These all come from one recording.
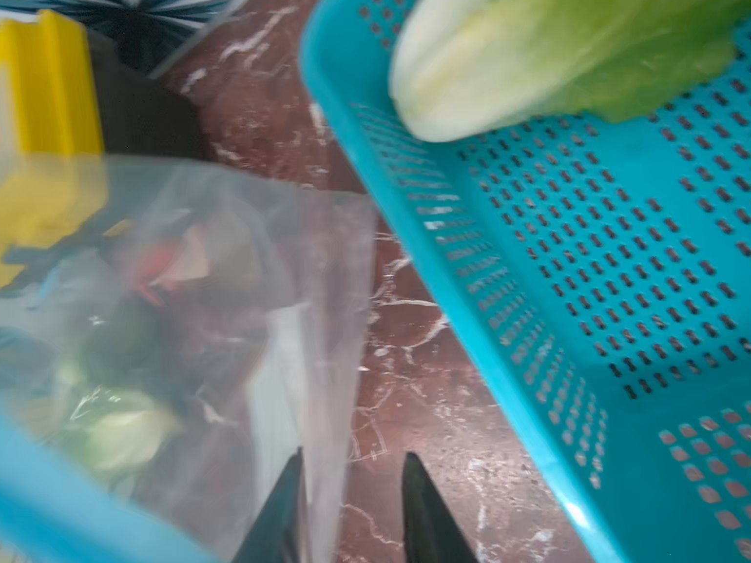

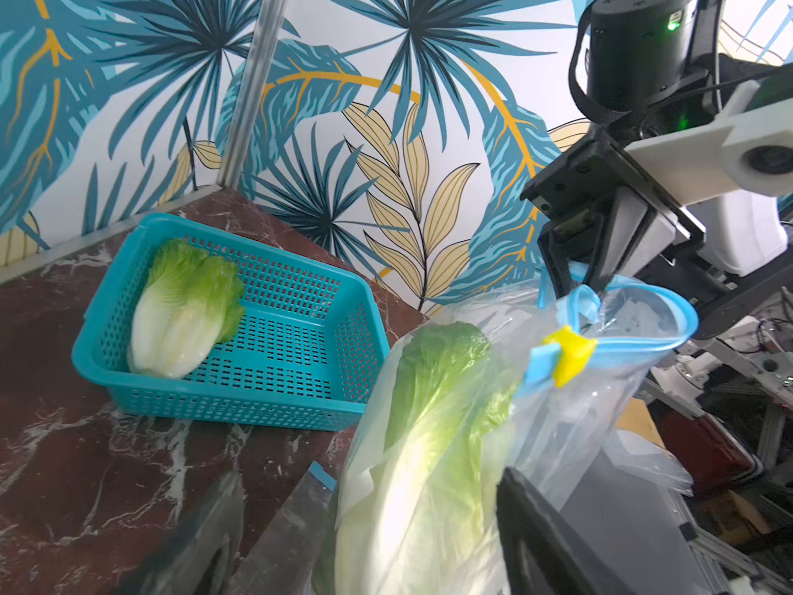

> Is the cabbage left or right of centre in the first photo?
right
